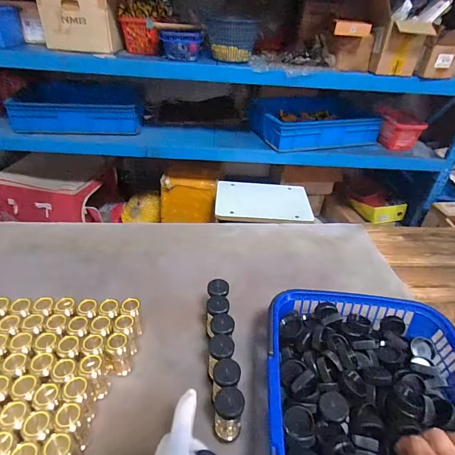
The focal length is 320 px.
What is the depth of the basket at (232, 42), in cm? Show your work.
Opposite edges: (204, 30), (259, 30)
Actual size: about 20.0 cm
Size in the image = 259 - 204 = 55 px
Distance from the camera = focal length * actual size / size in the image = 320 * 20.0 / 55 = 116.4 cm
